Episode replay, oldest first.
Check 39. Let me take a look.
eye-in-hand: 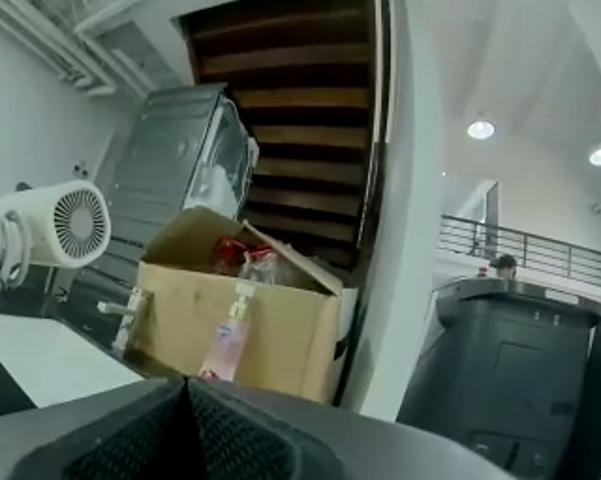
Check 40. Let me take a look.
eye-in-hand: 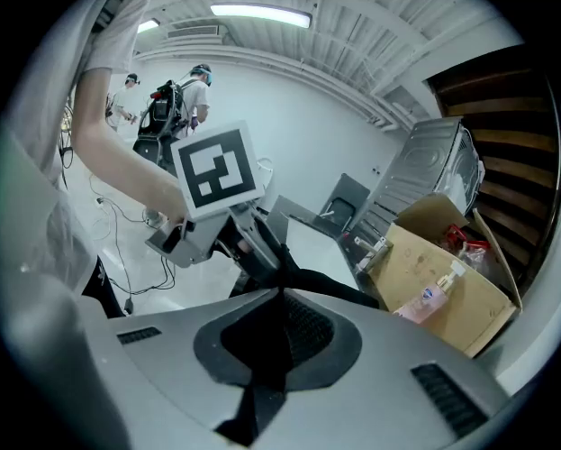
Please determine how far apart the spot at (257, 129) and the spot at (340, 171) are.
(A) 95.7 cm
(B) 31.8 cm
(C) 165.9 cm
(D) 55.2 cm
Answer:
C
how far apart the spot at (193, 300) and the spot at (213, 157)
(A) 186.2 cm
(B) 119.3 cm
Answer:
B
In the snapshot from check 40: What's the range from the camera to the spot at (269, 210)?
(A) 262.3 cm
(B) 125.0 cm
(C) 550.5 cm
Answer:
A
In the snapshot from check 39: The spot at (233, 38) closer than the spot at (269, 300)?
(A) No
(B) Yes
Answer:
A
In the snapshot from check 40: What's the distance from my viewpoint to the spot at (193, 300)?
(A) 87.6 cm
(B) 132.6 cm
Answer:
A
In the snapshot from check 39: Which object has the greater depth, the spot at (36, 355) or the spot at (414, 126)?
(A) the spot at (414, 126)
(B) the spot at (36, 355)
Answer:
A
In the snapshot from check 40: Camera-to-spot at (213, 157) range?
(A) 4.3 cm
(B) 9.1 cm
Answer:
B
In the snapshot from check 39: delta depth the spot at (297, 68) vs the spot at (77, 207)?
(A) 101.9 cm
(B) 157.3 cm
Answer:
B
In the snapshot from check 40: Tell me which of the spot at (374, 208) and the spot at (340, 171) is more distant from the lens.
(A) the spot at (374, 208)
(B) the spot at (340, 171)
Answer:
B
